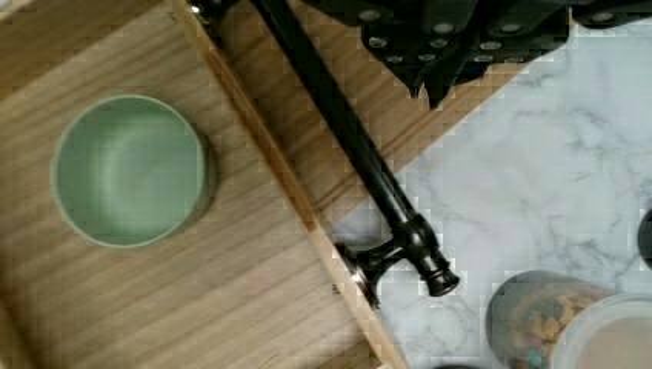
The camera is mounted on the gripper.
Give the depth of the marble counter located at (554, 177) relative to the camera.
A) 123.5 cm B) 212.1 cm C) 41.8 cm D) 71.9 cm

C

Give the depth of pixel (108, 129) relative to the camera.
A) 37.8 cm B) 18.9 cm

A

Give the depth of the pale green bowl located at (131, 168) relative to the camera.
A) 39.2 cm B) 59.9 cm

A

